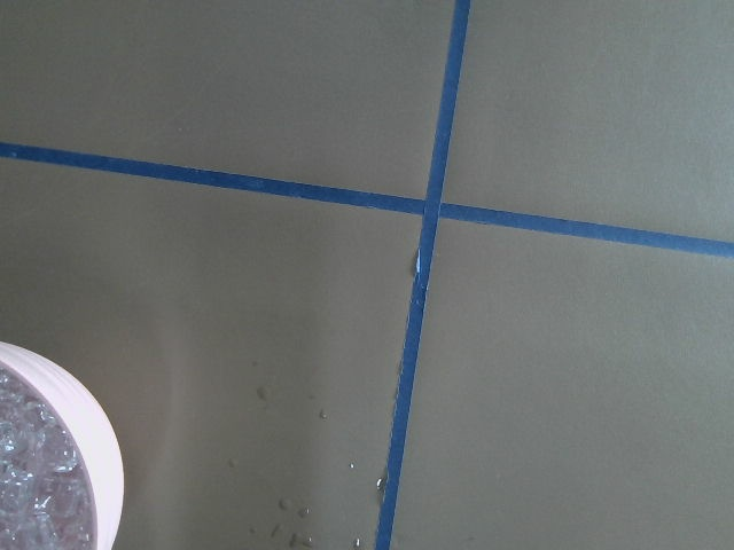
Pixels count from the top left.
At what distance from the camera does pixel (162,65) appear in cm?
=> about 36.2 centimetres
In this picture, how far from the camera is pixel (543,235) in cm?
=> about 36.1 centimetres
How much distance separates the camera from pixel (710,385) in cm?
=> about 36.2 centimetres
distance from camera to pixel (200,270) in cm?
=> about 36.5 centimetres
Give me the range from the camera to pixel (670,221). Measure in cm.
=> about 36.0 centimetres
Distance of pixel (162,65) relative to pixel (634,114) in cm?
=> about 32.3 centimetres
